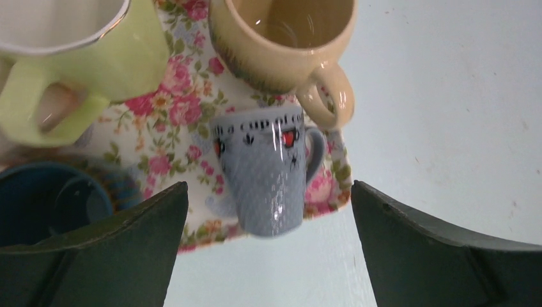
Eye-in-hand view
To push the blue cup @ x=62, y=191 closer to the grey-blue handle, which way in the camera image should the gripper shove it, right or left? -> right
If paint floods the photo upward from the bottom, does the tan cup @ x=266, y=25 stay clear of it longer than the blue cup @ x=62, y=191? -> yes
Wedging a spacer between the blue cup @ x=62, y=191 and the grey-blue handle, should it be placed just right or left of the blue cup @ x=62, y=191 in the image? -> right
